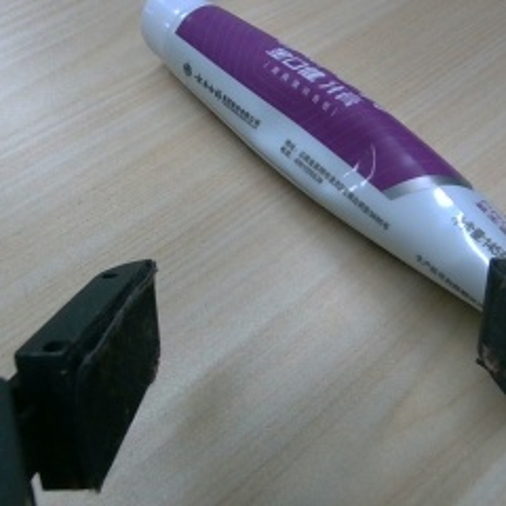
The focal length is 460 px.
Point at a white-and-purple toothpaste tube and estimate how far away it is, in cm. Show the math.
Location: (338, 146)
Opposite edges: (306, 193), (373, 104)
Size in the image = sqrt((373 - 306)^2 + (193 - 104)^2) = 111 px
Real size ≈ 3.4 cm
Distance = focal length * real size / size in the image = 460 * 3.4 / 111 = 14.1 cm
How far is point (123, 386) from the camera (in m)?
0.08
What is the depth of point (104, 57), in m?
0.19
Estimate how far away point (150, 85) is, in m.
0.18
